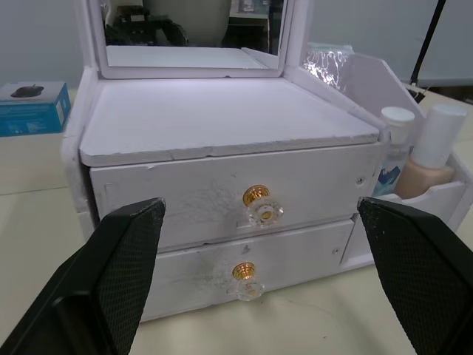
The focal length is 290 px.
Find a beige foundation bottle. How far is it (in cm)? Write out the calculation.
Location: (426, 170)
Edges: (417, 195), (458, 105)
Size in pixels = sqrt((458 - 417)^2 + (195 - 105)^2) = 99 px
Actual size ≈ 7.2 cm
Distance from the camera = focal length * actual size / size in pixels = 290 * 7.2 / 99 = 21.1 cm
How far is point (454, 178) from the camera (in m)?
0.229
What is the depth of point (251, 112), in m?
0.173
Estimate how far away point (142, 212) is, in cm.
8.3
